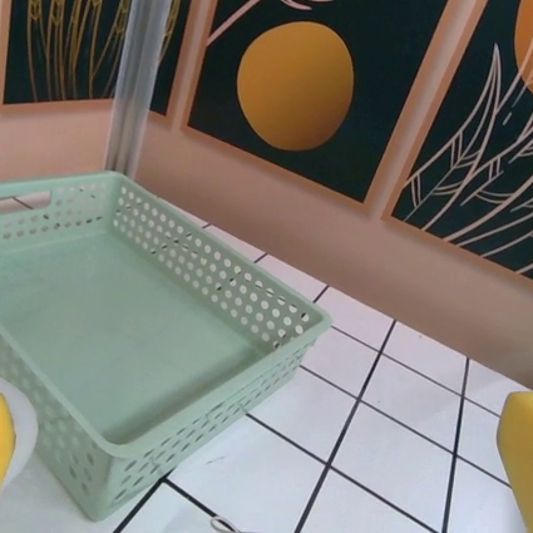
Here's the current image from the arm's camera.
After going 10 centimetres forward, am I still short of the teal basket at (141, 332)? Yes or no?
yes
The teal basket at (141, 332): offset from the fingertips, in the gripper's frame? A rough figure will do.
0.11 metres left; 0.23 metres down; 0.33 metres forward
